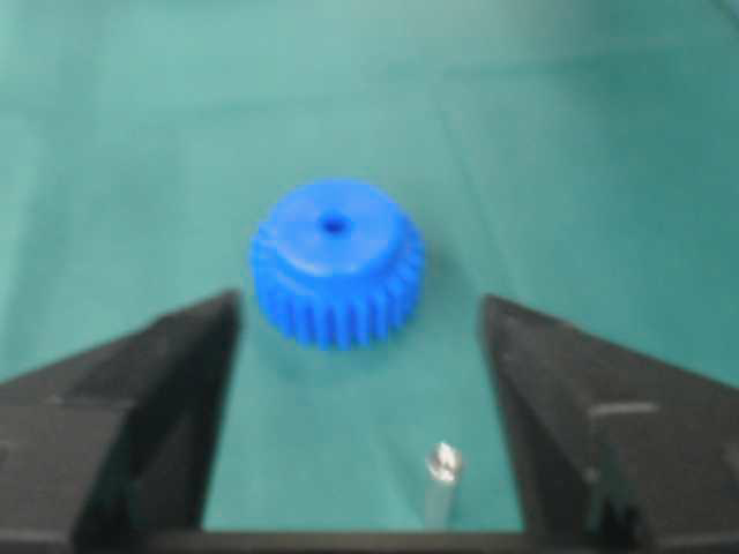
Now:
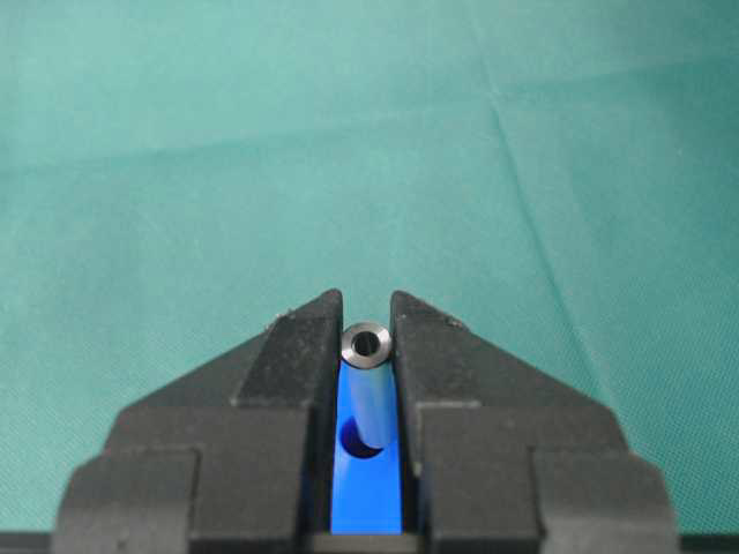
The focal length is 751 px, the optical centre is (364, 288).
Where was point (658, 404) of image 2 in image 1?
[534, 243]
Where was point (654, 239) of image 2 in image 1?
[538, 154]
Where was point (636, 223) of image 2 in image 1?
[527, 145]
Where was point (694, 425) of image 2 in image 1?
[556, 254]
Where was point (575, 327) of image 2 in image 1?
[481, 202]
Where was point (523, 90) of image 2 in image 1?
[454, 69]
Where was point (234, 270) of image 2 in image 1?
[250, 170]
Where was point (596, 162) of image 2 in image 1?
[502, 111]
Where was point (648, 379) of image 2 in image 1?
[528, 230]
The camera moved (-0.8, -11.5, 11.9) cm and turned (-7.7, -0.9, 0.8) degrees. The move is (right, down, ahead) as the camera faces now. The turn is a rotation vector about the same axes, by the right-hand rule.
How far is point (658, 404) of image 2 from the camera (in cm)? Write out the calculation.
In image 1: (534, 243)
Lens distortion: small
Without the rotation = (534, 243) rotated by (7.7, 0.9, -0.8) degrees = (548, 137)
Disparity in y = 137 - 404 = -267 px
Pixels from centre = 137 - 288 = -151 px
Depth = (focal length · move down - pixels from centre · move ahead) / disparity = (751 · (-11.5) - (-151) · 11.9) / (-267) = (-8636.5 - (-1796.9)) / (-267) = -6839.6 / (-267) = 25.6 cm
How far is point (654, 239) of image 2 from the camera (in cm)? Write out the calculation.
In image 1: (538, 154)
Lens distortion: small
Without the rotation = (538, 154) rotated by (7.7, 0.9, -0.8) degrees = (554, 43)
Disparity in y = 43 - 239 = -196 px
Pixels from centre = 43 - 288 = -245 px
Depth = (focal length · move down - pixels from centre · move ahead) / disparity = (751 · (-11.5) - (-245) · 11.9) / (-196) = (-8636.5 - (-2915.5)) / (-196) = -5721 / (-196) = 29.2 cm
